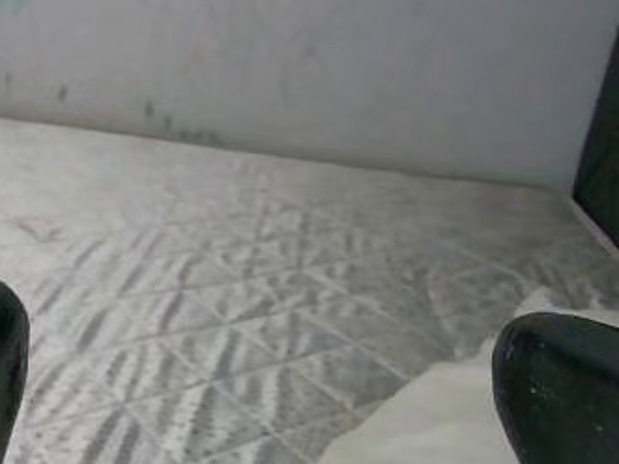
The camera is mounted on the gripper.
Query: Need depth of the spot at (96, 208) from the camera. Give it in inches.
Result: 45.6
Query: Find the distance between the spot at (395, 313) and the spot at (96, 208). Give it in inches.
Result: 19.6
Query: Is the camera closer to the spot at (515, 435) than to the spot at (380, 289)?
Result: Yes
